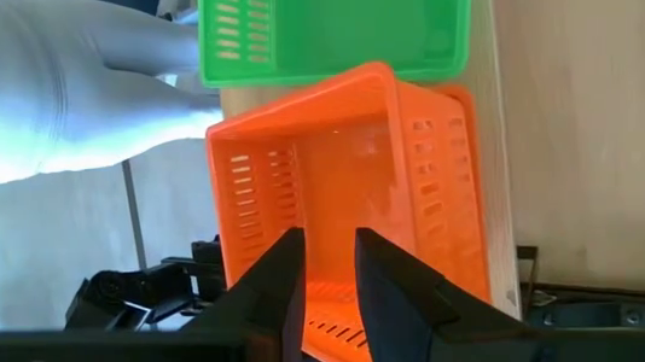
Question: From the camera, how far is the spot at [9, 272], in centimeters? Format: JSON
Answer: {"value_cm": 260.3}

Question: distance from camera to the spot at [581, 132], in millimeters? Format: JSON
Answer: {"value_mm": 309}

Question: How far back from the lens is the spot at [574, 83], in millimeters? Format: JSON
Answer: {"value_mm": 306}

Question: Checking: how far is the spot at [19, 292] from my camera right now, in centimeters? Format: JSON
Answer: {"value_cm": 255.6}

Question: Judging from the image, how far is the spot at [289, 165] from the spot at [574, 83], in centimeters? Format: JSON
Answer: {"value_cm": 22.7}

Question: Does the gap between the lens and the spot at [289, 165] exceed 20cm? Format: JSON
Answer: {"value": true}

